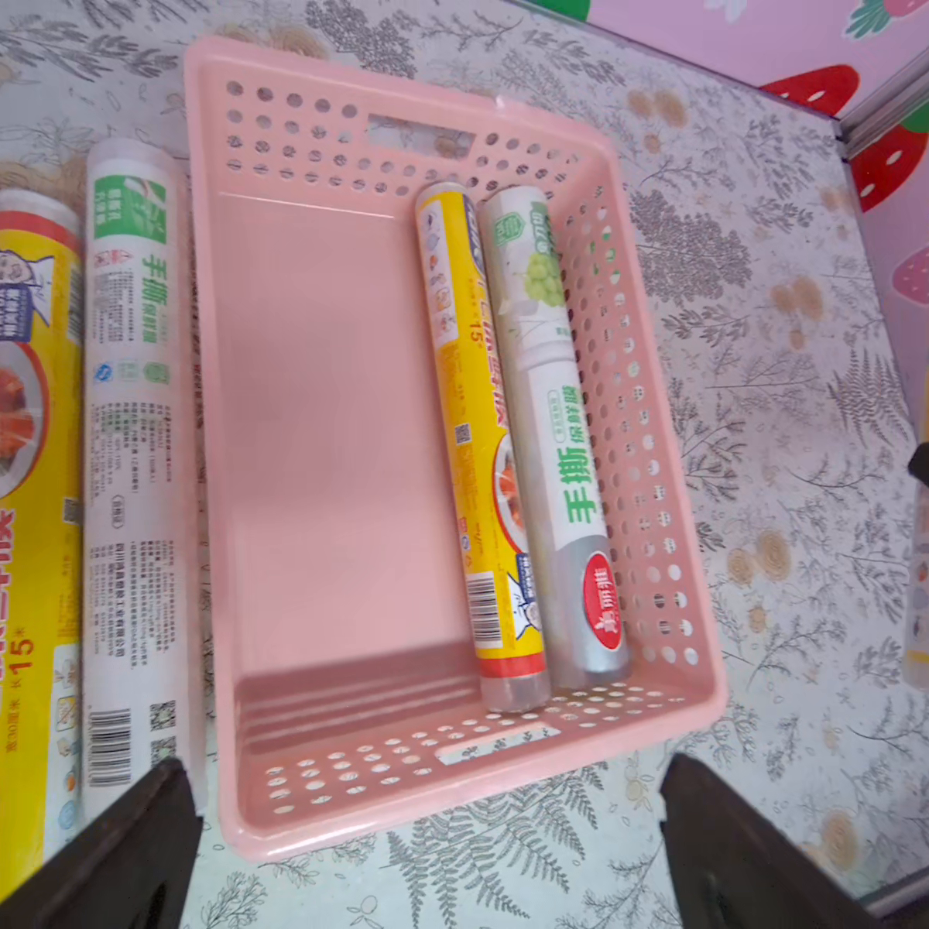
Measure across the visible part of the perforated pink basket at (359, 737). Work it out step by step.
True size ~ 34.0 cm
Edge pixels: (441, 89), (474, 799)
Size in the image = sqrt((474 - 441)**2 + (799 - 89)**2) = 711 px
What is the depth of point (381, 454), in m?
0.322
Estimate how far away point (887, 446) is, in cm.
49.6
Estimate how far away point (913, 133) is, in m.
0.583
